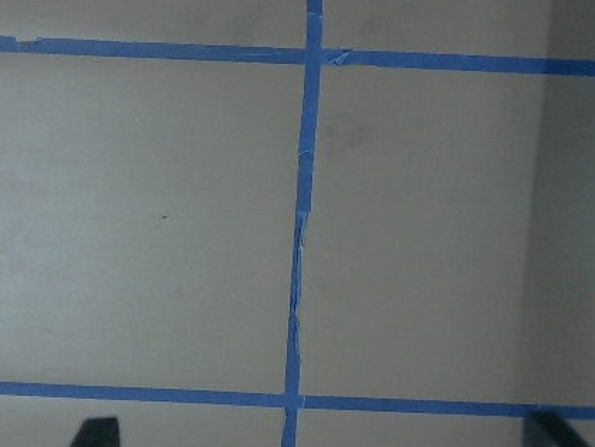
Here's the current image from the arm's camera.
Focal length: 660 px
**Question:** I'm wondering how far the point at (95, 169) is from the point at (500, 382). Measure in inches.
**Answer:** 12.6 in

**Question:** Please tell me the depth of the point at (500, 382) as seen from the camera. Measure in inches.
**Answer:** 18.8 in

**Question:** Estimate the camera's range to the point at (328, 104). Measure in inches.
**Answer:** 16.8 in

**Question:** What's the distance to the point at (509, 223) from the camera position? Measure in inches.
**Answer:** 17.7 in

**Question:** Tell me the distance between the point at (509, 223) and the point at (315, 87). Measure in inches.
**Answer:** 6.3 in

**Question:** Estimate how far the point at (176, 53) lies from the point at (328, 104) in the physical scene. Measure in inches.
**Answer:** 4.1 in

